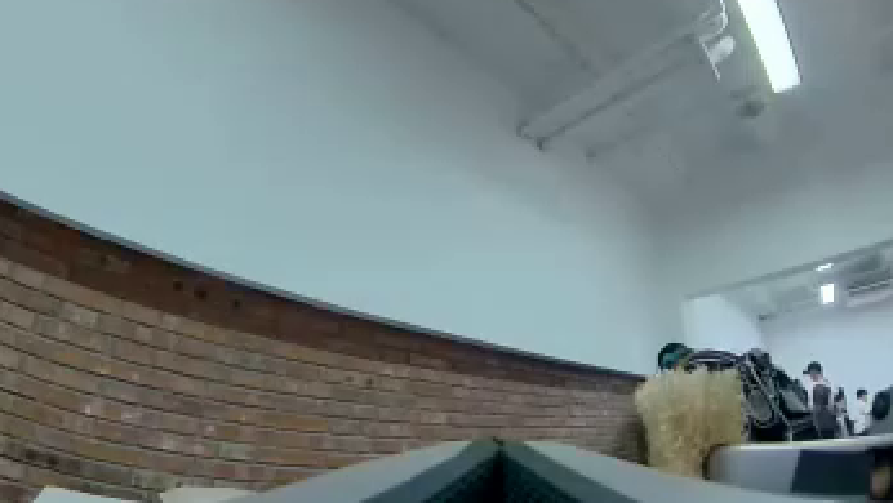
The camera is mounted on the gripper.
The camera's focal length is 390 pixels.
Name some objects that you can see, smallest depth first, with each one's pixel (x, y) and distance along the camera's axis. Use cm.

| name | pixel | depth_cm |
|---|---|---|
| beige fluffy object | [685, 416] | 15.6 |
| black backpack | [775, 408] | 145.6 |

